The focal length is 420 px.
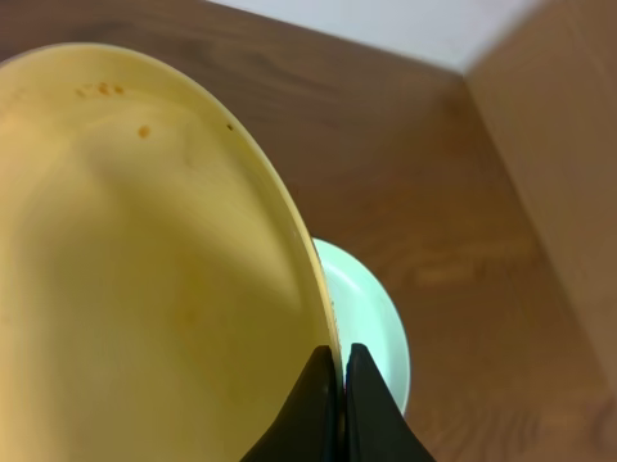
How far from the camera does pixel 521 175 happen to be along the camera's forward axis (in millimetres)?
606

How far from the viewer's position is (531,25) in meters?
0.584

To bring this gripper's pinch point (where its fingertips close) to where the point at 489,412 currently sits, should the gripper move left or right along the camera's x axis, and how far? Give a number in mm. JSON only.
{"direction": "right", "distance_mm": 170}

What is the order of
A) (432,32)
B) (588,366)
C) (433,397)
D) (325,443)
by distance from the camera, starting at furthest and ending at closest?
(432,32) → (588,366) → (433,397) → (325,443)

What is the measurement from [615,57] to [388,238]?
381 millimetres

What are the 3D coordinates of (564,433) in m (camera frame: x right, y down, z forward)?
(0.277, 0.219, 0.429)

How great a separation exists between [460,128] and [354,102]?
0.654 feet

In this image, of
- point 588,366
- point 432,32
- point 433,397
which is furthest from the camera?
point 432,32

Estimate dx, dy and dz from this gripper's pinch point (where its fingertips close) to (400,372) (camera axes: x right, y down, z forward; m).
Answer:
(0.071, 0.083, 0.247)

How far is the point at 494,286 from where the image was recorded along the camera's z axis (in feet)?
1.586

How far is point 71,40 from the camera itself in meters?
0.363

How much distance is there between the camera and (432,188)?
0.512 m

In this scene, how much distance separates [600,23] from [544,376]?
17.71 inches

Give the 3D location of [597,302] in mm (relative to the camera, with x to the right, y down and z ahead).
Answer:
(380, 94, 522)

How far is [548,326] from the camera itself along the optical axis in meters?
0.499

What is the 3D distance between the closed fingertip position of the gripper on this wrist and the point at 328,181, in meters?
0.348

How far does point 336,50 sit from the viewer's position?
0.548 metres

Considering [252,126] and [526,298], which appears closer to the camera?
[252,126]

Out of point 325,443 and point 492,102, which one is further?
point 492,102

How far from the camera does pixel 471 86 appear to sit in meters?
0.674

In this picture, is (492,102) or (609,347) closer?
(609,347)

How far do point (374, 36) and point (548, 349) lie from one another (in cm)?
47.0

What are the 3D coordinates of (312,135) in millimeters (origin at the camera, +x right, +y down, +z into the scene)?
(6, -104, 452)

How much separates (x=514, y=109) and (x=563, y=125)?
81mm

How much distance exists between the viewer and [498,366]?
16.82 inches

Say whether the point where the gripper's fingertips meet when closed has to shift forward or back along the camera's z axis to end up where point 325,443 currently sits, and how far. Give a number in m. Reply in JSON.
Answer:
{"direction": "back", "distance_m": 0.034}

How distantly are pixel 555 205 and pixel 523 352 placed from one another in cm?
23.0
